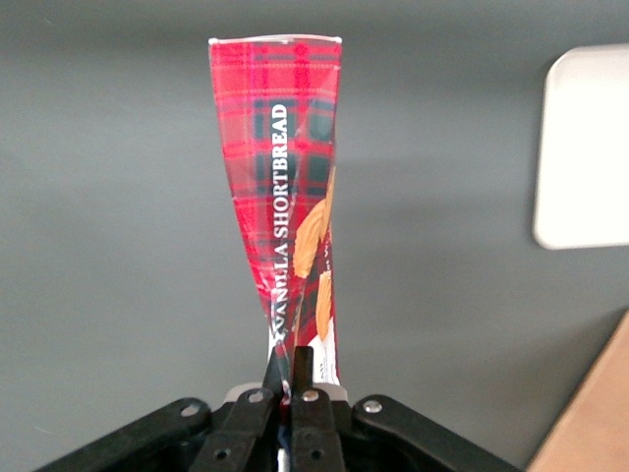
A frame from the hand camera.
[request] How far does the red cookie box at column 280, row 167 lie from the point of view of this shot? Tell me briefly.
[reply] Approximately 11.7 cm.
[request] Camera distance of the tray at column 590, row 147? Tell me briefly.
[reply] The camera is 52.8 cm from the tray at column 590, row 147.
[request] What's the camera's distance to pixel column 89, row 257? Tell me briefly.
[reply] Its depth is about 54.5 cm.
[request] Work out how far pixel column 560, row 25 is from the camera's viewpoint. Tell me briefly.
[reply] The depth is 49.0 cm.
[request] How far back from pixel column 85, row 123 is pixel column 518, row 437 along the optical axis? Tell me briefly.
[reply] Roughly 14.6 cm farther from the camera.
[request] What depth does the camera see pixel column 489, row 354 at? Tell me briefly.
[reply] Close to 60.5 cm.
